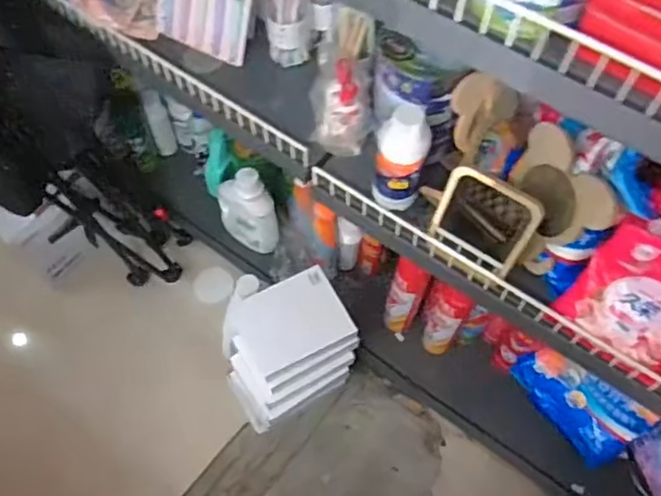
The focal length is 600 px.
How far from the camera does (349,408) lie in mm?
1276

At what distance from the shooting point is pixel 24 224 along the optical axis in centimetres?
120.2

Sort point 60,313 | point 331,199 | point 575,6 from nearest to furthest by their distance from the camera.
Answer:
point 575,6 → point 331,199 → point 60,313

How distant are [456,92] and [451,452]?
829 millimetres

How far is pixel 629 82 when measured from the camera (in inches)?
21.88

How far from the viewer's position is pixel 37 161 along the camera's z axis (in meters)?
1.179

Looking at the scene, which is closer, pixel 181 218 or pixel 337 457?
pixel 337 457

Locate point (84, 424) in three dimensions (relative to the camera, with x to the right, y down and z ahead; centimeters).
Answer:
(-62.5, 44.9, 146.2)

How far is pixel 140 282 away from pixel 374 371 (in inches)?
24.22

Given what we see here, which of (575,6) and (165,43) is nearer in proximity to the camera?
(575,6)

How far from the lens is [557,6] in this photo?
1.844 ft

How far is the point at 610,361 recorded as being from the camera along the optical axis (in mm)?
812

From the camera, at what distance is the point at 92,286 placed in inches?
55.01

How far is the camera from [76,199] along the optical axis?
1.250 metres

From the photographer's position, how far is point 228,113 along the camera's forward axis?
1.006 m

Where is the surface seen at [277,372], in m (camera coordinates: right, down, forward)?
(-0.096, 0.226, 1.069)

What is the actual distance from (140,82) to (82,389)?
2.489 ft

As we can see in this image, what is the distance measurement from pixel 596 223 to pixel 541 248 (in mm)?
84

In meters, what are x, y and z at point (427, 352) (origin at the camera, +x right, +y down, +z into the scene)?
(0.201, 0.222, 1.264)

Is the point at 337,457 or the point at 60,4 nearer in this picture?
the point at 60,4

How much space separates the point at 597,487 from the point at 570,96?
0.823m

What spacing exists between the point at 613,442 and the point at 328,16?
2.812 feet

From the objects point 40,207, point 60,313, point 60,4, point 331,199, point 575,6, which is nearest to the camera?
point 575,6
